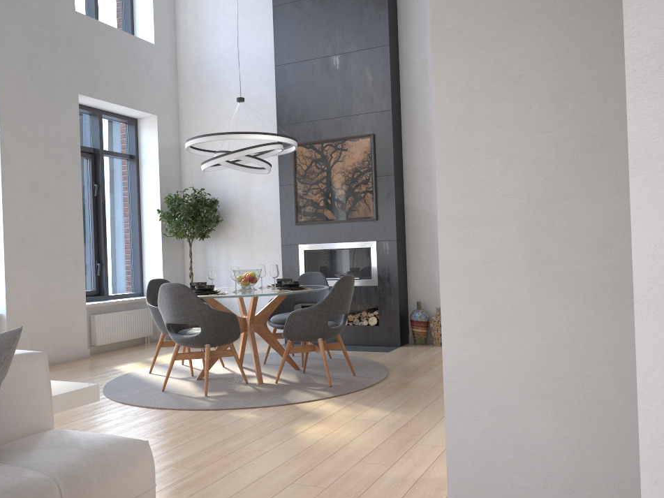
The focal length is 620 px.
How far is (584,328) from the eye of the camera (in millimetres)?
1965

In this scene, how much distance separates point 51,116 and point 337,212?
3300 millimetres

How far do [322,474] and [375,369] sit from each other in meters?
2.64

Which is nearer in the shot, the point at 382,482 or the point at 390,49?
the point at 382,482

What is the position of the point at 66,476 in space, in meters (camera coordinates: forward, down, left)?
(1.97, 0.72, 0.84)

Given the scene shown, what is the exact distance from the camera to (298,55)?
7.49m

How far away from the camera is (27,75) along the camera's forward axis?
6507 mm

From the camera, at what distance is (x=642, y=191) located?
755 mm

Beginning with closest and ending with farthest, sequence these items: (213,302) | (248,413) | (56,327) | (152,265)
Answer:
(248,413) < (213,302) < (56,327) < (152,265)

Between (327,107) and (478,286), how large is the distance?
555 centimetres

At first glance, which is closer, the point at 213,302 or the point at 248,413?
the point at 248,413

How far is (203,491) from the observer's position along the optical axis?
112 inches

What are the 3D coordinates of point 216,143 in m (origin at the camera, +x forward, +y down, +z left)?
(8.41, -1.43, 1.56)

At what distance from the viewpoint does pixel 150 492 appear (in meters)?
2.26

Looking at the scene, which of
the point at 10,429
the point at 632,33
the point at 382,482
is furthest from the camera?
the point at 382,482

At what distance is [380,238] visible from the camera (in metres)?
7.05

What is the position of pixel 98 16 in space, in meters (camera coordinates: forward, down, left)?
(7.86, -2.93, 2.94)

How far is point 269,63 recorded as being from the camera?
8.04 meters

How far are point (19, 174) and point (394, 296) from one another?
414cm

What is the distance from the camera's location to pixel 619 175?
6.29ft

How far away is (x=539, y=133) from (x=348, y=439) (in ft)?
7.21

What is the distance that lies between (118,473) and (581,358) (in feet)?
5.23

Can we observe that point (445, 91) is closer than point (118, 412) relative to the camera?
Yes
